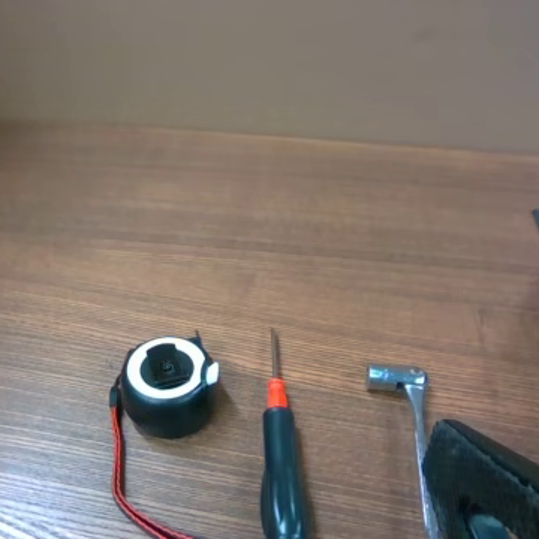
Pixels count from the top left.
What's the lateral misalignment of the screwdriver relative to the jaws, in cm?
Right: 3.8 cm

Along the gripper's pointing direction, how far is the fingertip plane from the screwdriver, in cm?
7.7 cm

